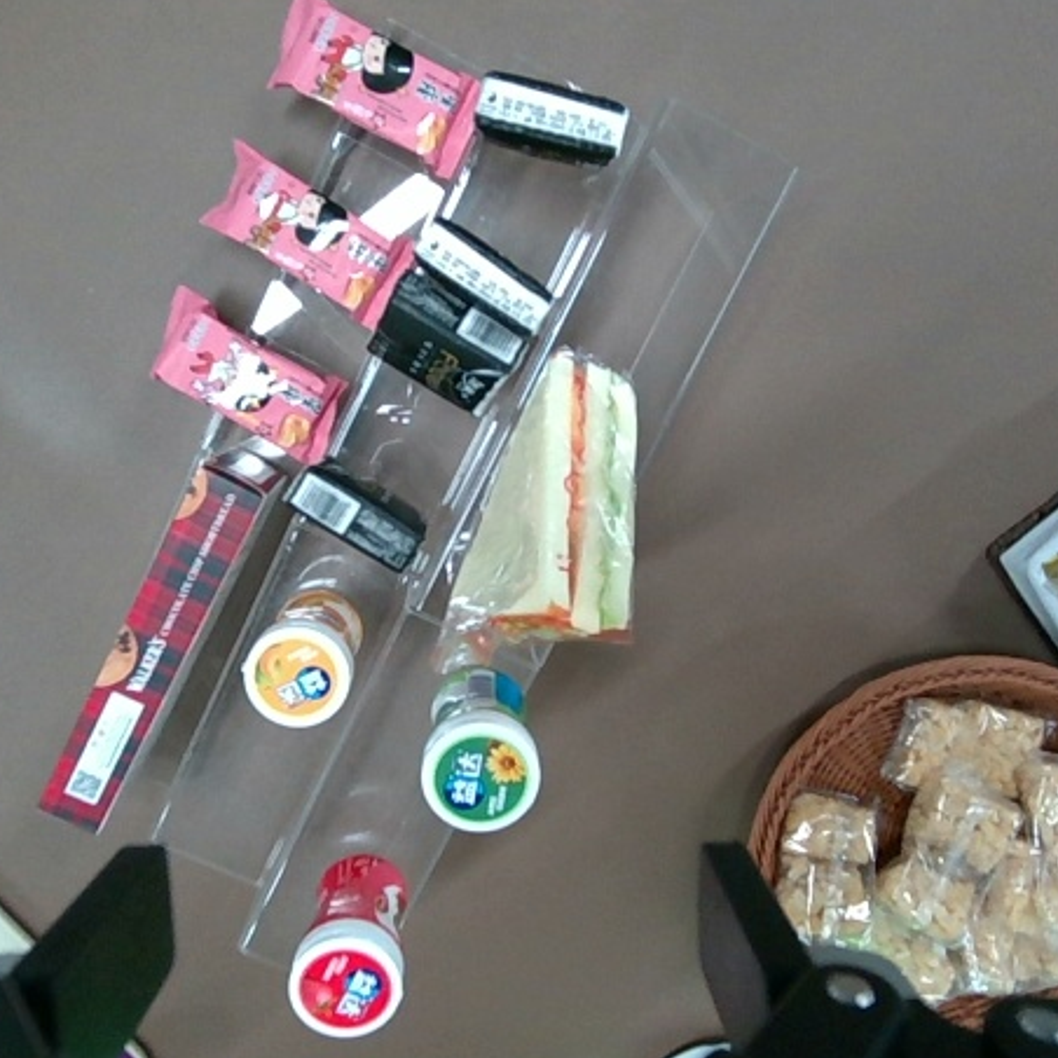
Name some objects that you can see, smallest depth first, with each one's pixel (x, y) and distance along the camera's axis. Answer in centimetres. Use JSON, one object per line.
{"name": "wrapped sandwich", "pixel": [551, 555], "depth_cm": 37.5}
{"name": "red plaid box", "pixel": [200, 551], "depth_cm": 50.5}
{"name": "pink snack packet", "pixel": [268, 209], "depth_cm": 51.2}
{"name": "pink snack packet", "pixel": [277, 399], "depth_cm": 53.4}
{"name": "clear plastic tray", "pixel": [644, 256], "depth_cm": 58.9}
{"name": "wrapped rice snack", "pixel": [967, 827], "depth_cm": 59.6}
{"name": "wrapped rice snack", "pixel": [932, 902], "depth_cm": 59.7}
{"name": "wrapped rice snack", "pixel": [925, 963], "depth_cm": 60.7}
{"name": "wrapped rice snack", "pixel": [993, 740], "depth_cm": 61.4}
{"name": "wrapped rice snack", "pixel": [818, 825], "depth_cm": 62.2}

